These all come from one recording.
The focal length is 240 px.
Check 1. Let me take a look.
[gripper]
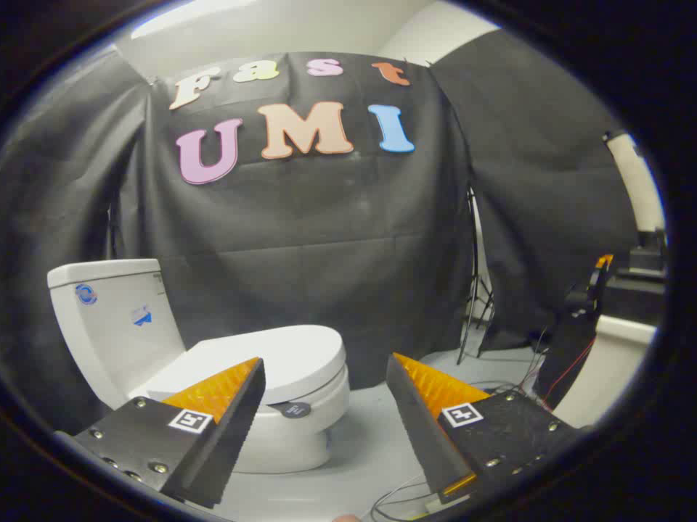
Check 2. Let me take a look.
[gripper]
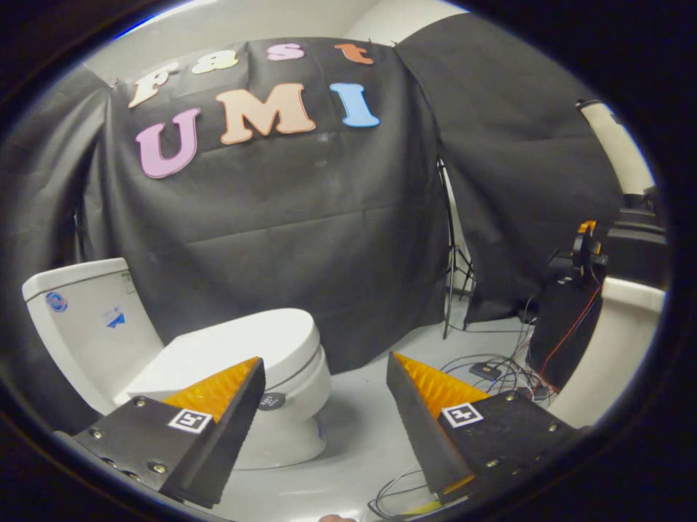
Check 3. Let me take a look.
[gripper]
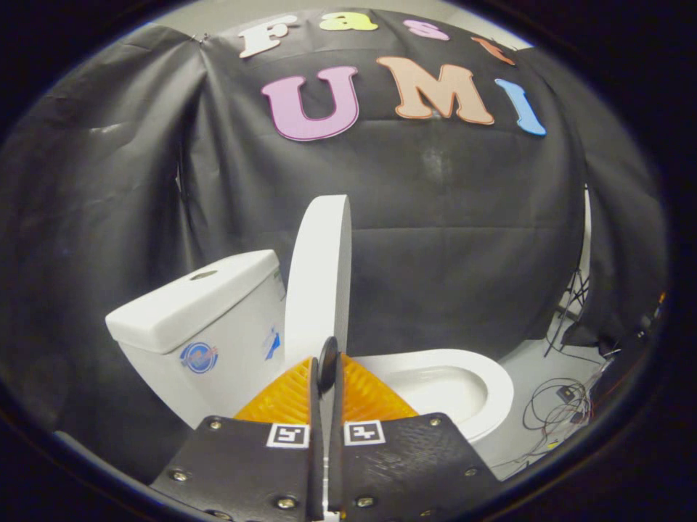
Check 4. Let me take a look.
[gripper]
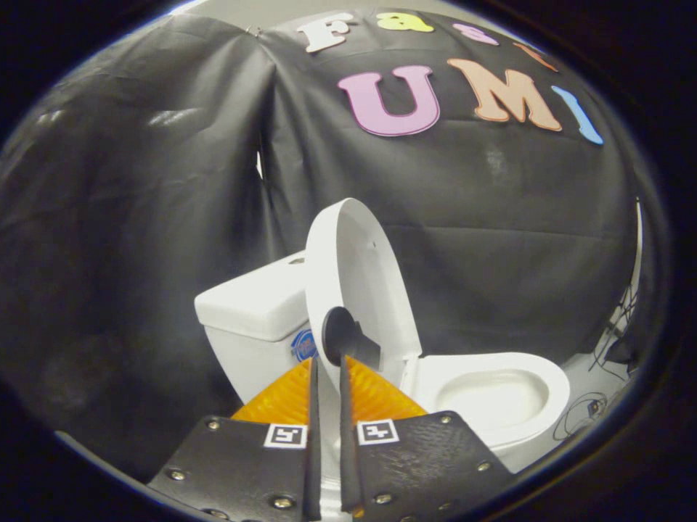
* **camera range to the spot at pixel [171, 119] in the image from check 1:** 689 mm
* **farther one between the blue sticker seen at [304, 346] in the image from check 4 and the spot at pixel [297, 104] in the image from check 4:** The spot at pixel [297, 104] in the image from check 4
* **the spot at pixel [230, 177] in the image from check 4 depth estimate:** 515 mm
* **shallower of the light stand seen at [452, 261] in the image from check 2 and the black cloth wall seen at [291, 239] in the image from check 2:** The black cloth wall
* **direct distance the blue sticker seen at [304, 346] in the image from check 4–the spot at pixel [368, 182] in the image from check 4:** 618 mm
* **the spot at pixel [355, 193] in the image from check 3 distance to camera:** 665 mm
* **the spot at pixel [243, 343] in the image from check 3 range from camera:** 274 mm
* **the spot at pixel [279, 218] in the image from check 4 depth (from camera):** 640 mm
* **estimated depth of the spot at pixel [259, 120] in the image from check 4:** 564 mm
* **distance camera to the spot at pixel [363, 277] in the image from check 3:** 717 mm
